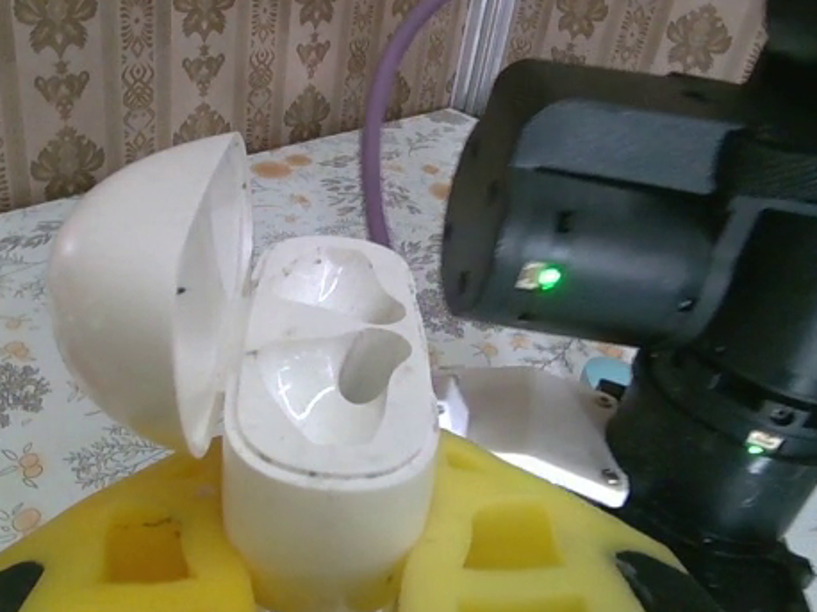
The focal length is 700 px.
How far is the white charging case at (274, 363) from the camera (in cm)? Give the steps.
Actual size: about 4.4 cm
Opposite edges: (116, 172), (418, 535)
Size in pixels = sqrt((418 - 116)^2 + (535 - 172)^2) = 472 px
Depth = focal length * actual size / size in pixels = 700 * 4.4 / 472 = 6.5 cm
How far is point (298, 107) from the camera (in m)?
0.783
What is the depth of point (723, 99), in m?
0.177
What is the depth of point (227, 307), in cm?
7.8
